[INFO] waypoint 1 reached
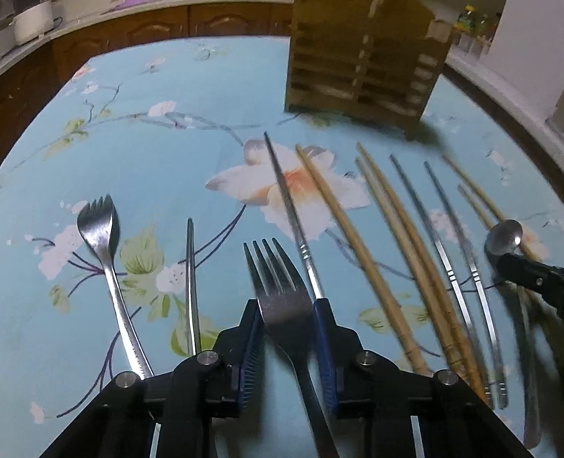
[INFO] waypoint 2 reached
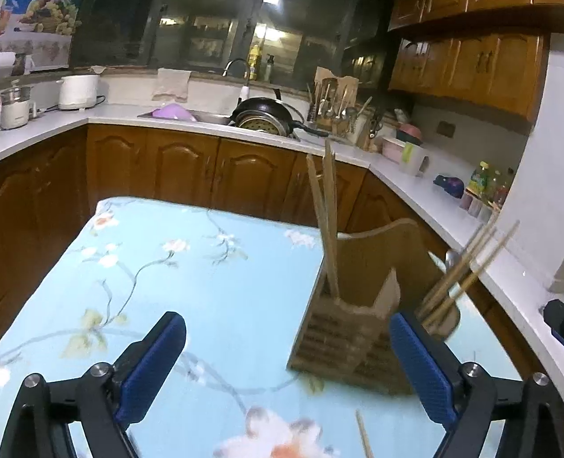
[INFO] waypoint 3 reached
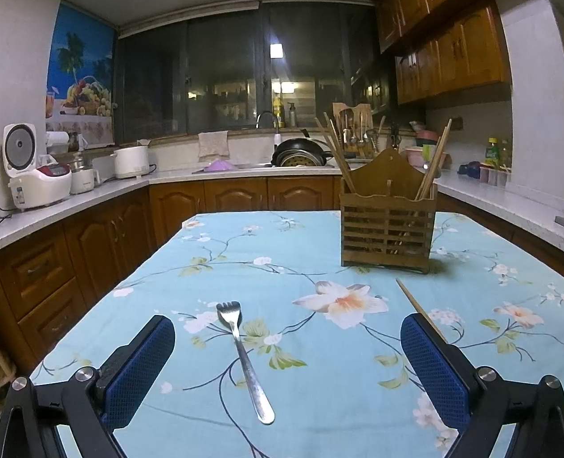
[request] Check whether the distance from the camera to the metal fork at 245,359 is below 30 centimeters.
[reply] yes
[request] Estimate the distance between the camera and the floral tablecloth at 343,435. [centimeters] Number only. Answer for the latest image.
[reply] 15.2
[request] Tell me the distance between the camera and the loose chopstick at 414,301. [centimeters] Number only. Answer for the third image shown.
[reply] 30.9
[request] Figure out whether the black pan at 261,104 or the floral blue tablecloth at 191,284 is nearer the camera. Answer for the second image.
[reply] floral blue tablecloth
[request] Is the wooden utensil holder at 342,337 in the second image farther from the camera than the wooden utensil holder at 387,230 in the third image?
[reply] no
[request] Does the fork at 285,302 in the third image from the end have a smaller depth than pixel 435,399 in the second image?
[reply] no
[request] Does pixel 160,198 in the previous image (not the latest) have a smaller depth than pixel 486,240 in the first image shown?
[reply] no
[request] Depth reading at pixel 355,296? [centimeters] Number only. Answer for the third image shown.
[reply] 33.6
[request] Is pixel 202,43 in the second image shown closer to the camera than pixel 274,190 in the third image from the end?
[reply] no
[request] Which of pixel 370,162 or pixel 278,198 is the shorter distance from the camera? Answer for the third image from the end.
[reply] pixel 278,198
